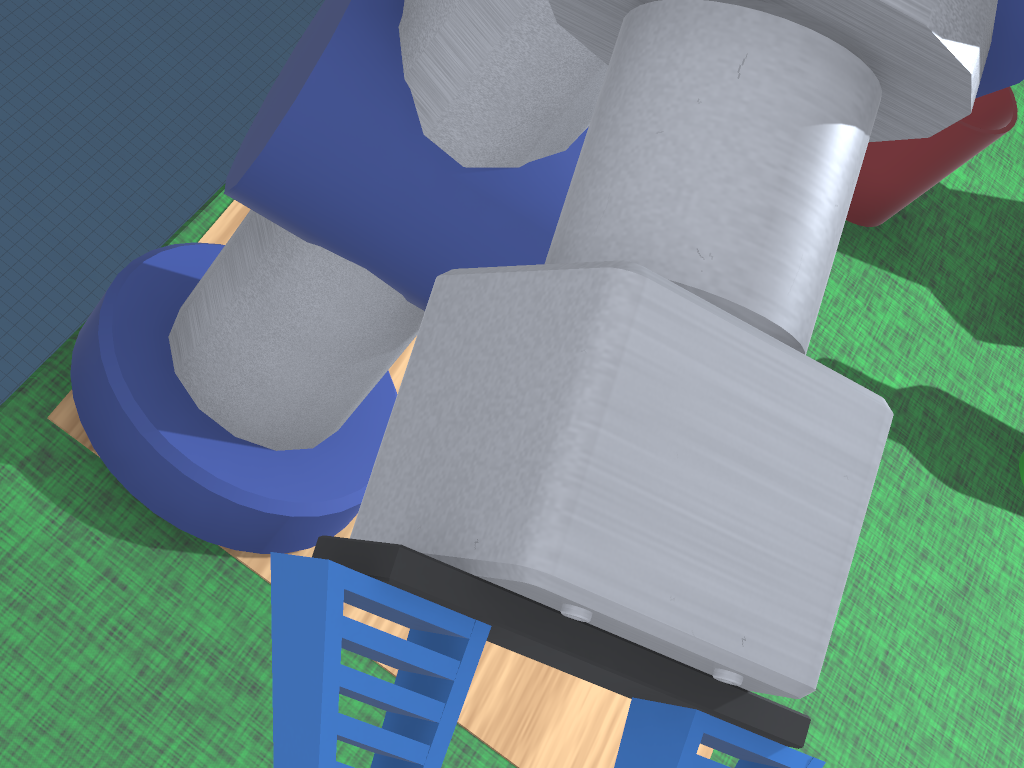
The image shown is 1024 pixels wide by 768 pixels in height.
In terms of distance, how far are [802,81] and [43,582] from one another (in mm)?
533

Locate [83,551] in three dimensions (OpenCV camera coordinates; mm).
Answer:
(-161, 63, 875)

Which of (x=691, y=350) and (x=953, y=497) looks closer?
(x=691, y=350)

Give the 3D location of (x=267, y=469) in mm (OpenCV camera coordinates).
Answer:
(-95, 33, 901)

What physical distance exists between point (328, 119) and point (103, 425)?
0.180m

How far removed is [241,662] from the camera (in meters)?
0.884

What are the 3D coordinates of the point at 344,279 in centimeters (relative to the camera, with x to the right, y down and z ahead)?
(-6.1, -3.8, 84.1)

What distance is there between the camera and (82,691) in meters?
0.837

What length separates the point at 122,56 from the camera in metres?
2.487

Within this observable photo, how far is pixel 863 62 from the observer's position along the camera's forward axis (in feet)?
1.298

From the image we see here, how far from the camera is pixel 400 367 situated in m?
1.030

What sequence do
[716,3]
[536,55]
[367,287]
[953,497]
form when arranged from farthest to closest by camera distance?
1. [953,497]
2. [367,287]
3. [536,55]
4. [716,3]

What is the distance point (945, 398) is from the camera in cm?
125.0

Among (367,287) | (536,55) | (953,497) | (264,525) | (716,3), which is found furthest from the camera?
(953,497)

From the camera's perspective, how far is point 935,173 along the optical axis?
4.171 feet

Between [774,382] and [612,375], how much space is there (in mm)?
34

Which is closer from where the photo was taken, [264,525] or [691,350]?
[691,350]

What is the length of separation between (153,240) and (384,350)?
1.506 m

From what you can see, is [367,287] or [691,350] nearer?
[691,350]

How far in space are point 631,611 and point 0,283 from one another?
75.11 inches

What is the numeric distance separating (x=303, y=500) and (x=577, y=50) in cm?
23.3

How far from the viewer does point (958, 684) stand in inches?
43.65

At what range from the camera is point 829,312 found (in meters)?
1.240
